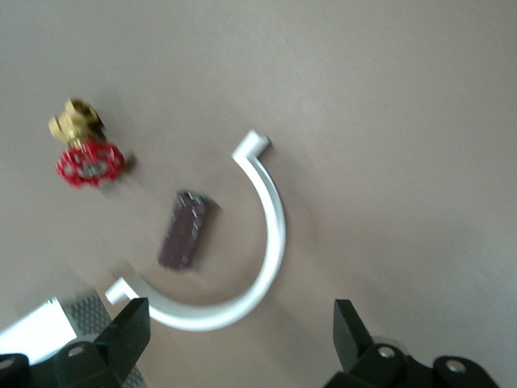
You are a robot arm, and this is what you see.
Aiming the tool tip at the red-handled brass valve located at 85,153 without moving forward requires 12.9 centimeters left and 9.0 centimeters up.
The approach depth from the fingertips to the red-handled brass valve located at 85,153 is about 8.9 centimeters.
